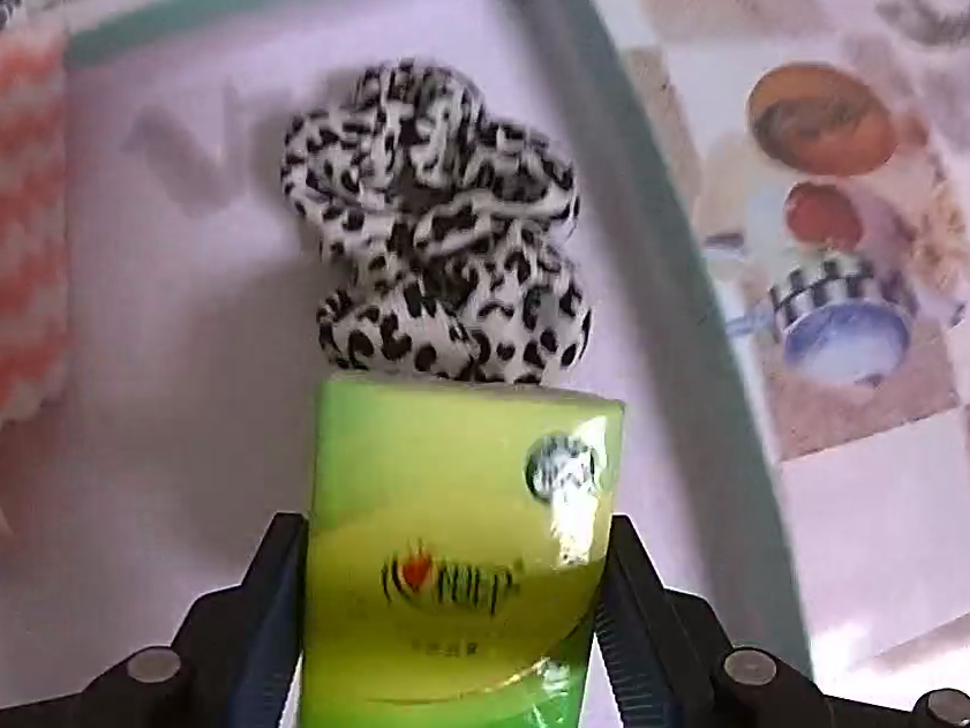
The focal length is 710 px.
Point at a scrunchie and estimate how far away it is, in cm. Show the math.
Position in the image: (443, 225)
Edge pixels: (315, 238), (578, 210)
Size in the image = sqrt((578 - 315)**2 + (238 - 210)**2) = 264 px
Actual size ~ 5.7 cm
Distance = focal length * actual size / size in the image = 710 * 5.7 / 264 = 15.3 cm
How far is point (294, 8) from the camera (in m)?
0.177
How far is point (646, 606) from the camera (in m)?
0.089
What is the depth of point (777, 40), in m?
0.189
